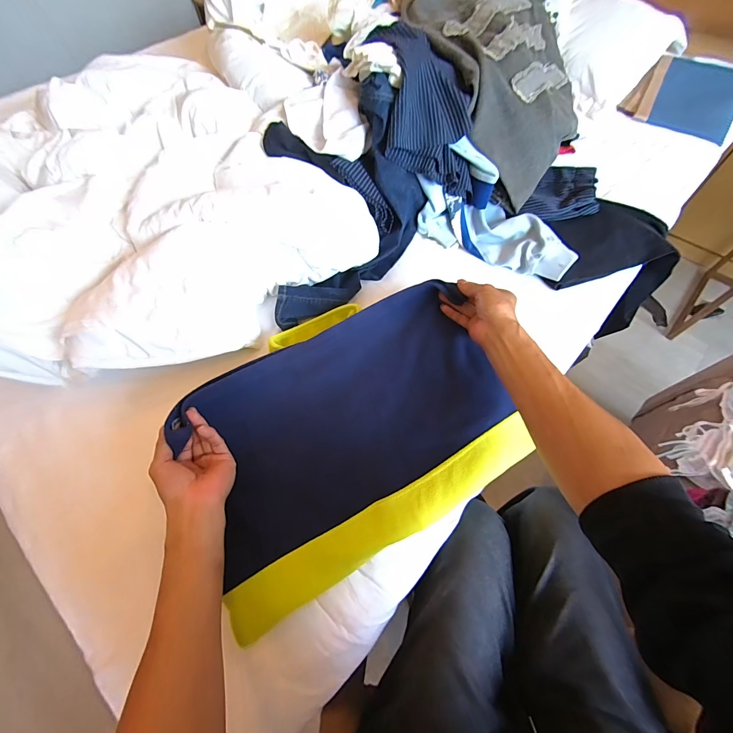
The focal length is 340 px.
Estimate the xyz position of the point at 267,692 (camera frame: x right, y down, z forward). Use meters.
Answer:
(-0.116, 0.383, 0.397)

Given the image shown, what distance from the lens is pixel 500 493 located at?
3.208 ft

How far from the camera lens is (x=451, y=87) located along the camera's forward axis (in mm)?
627

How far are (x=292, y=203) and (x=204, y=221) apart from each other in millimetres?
153

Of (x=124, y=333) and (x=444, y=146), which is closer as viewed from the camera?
(x=124, y=333)

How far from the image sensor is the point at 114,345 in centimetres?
51.3

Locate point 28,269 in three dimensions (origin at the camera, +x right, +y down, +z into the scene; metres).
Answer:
(-0.546, -0.157, 0.544)

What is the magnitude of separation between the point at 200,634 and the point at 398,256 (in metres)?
0.654

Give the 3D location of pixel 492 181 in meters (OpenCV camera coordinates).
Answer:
(0.252, -0.371, 0.674)

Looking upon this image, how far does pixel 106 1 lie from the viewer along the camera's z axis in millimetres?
1550

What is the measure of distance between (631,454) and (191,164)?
2.822 ft

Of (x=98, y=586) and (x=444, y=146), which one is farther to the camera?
(x=444, y=146)

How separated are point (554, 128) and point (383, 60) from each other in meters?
0.353

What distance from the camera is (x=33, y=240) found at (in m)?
0.562

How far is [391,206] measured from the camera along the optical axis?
0.638 metres

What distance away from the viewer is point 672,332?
124.3 cm

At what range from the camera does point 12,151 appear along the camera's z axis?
76.2cm

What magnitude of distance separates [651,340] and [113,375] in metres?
1.608

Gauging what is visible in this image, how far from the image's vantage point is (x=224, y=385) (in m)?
0.472

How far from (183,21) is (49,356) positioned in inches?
86.19

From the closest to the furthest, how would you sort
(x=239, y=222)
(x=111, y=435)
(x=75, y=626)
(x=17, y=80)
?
(x=75, y=626)
(x=111, y=435)
(x=239, y=222)
(x=17, y=80)

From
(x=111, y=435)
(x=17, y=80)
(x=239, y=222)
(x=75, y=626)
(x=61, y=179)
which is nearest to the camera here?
(x=75, y=626)
